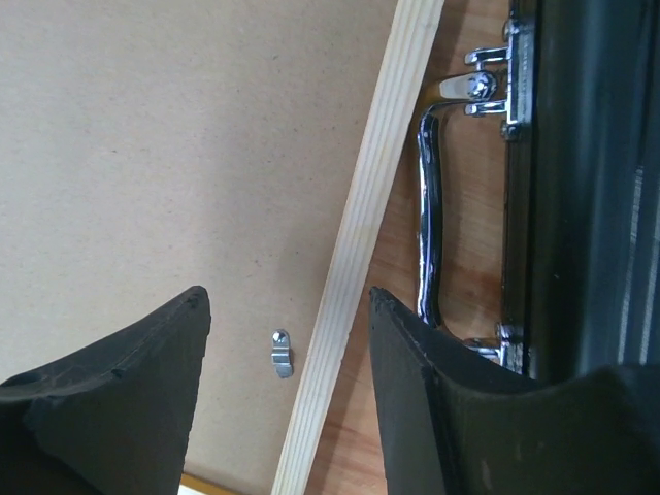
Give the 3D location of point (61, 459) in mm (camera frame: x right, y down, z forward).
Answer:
(-38, 30, 60)

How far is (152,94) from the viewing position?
0.562 feet

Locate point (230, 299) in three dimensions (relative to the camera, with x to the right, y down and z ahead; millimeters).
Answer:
(-44, 23, 191)

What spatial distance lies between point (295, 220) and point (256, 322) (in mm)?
49

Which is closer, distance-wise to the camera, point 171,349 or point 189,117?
point 171,349

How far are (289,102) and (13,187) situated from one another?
5.19 inches

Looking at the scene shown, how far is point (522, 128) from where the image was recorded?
135 millimetres

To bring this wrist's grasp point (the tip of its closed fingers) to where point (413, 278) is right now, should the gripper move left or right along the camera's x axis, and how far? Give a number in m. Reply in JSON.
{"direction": "right", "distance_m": 0.050}

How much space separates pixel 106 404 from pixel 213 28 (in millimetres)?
143

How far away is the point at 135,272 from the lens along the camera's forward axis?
0.192 m

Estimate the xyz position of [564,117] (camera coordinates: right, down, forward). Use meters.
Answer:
(0.057, -0.032, 0.110)

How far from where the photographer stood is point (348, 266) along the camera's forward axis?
17.4 cm

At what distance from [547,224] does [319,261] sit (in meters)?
0.088

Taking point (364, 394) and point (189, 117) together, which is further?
point (364, 394)

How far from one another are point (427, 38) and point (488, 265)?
0.088m

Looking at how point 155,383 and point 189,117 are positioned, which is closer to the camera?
point 155,383

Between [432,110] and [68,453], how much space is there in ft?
0.485

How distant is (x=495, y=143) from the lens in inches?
6.68

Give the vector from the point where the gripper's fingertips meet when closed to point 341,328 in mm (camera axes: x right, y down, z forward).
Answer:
(20, 16, 33)

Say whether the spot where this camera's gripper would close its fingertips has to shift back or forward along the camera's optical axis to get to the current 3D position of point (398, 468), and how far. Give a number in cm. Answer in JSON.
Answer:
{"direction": "back", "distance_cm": 5.2}

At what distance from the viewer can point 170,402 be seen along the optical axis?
10.6 centimetres

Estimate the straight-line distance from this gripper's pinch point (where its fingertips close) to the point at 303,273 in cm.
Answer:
3.7

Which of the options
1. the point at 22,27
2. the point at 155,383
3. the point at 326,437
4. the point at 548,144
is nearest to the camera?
the point at 155,383

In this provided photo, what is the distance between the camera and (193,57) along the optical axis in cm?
16.7

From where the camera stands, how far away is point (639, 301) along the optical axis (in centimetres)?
11.3

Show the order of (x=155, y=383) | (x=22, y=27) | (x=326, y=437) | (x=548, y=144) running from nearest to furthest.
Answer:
(x=155, y=383) → (x=548, y=144) → (x=22, y=27) → (x=326, y=437)

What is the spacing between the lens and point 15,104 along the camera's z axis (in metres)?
0.178
